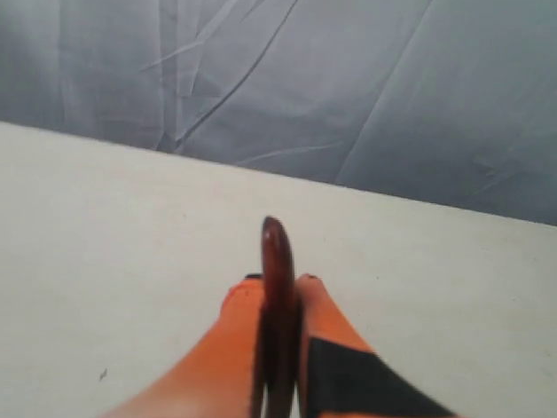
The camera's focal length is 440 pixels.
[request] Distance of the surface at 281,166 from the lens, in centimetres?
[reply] Roughly 64.1 centimetres
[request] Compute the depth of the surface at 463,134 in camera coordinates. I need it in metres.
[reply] Roughly 0.635 metres
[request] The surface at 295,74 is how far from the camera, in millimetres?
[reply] Roughly 544 millimetres
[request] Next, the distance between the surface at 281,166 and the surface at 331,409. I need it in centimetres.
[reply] Roughly 58.6 centimetres
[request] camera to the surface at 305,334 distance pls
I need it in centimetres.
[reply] Roughly 8.6 centimetres
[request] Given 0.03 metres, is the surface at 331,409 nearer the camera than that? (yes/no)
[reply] No
